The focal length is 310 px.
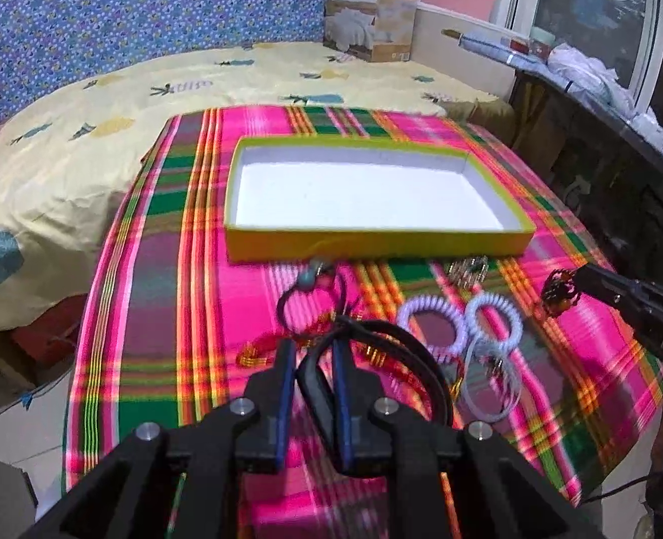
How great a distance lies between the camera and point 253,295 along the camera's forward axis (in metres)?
0.203

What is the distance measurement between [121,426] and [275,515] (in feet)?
0.313

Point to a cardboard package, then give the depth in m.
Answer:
(372, 16), 1.061 m

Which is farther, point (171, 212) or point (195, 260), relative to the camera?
point (171, 212)

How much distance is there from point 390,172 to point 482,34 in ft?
4.334

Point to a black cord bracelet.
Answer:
(317,293)

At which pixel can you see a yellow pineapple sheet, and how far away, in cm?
(65, 162), 40.0 cm

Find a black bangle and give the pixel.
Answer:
(422, 364)

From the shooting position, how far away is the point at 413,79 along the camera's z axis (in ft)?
3.587

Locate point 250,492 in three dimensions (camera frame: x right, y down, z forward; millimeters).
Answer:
(-38, 111, 120)

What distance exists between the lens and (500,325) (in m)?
0.214

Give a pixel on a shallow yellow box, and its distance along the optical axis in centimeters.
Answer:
(377, 243), 22.4 centimeters

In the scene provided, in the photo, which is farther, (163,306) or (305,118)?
(305,118)

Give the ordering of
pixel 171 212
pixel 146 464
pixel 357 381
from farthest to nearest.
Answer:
1. pixel 171 212
2. pixel 357 381
3. pixel 146 464

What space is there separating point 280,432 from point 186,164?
318 millimetres

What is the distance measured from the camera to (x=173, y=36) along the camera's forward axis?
3.033 ft

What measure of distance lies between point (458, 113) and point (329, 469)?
1.030m

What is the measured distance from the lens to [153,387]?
0.146 m

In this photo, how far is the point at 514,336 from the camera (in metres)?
0.201

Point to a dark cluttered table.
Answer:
(618, 132)

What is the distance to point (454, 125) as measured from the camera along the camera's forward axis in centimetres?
49.6

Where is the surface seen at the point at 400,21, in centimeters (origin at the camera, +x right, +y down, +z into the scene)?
(36.4, -121.0, 113.3)

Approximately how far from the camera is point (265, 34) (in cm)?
118.4
